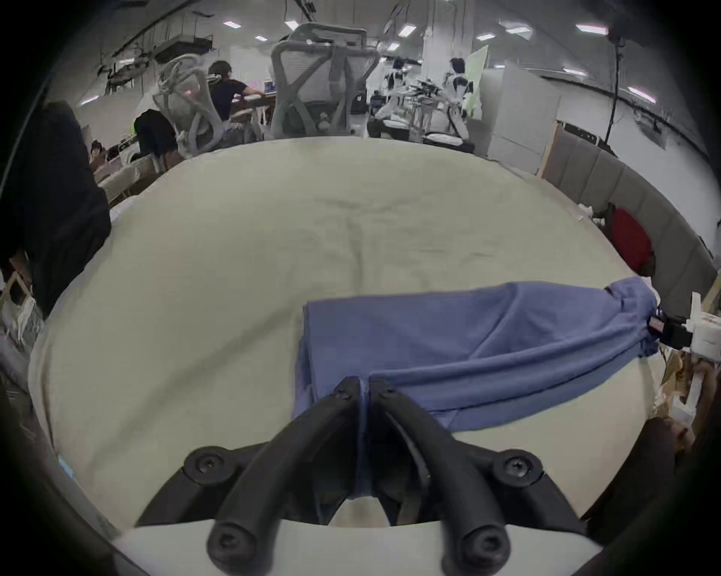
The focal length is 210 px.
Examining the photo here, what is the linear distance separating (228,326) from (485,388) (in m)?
0.210

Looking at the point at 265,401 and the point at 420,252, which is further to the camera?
the point at 420,252

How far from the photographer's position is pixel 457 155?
0.710m

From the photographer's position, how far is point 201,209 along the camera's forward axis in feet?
1.015

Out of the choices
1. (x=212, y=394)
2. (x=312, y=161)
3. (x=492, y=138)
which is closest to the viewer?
(x=212, y=394)

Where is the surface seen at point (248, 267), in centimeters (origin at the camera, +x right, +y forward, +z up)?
(-12.2, 21.1, 2.3)

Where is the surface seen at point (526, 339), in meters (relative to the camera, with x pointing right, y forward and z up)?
(0.149, 0.152, -0.046)

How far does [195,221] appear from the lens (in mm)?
282

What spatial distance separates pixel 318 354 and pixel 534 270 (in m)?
0.308

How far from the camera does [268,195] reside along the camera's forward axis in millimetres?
336

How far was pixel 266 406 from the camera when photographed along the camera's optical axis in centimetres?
12.2

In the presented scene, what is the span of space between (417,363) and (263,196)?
36.1cm

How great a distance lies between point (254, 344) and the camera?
153mm

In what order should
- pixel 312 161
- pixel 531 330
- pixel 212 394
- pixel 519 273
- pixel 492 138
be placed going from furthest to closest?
pixel 492 138
pixel 312 161
pixel 519 273
pixel 531 330
pixel 212 394

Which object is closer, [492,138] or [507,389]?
[507,389]

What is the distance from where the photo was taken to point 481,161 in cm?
71.9

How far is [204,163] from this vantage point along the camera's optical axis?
578 millimetres

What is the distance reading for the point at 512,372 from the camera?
131 mm

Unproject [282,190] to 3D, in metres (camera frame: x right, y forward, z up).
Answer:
(-0.146, 0.352, 0.182)

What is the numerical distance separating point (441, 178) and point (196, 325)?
54.9 cm

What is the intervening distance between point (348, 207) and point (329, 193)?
0.205 ft

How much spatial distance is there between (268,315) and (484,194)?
51.3 centimetres

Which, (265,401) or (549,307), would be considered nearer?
(265,401)
